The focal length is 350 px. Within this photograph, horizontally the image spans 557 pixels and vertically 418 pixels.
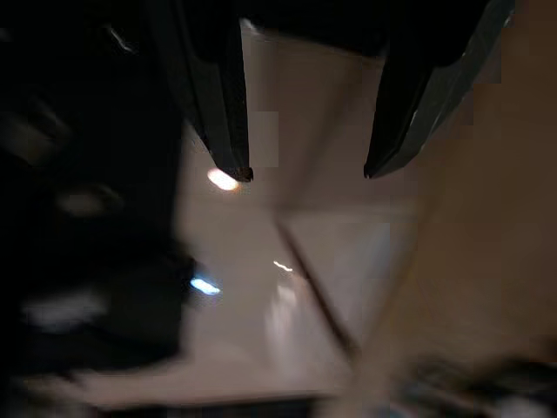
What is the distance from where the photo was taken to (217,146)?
0.295ft

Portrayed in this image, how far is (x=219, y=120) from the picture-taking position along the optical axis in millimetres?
77
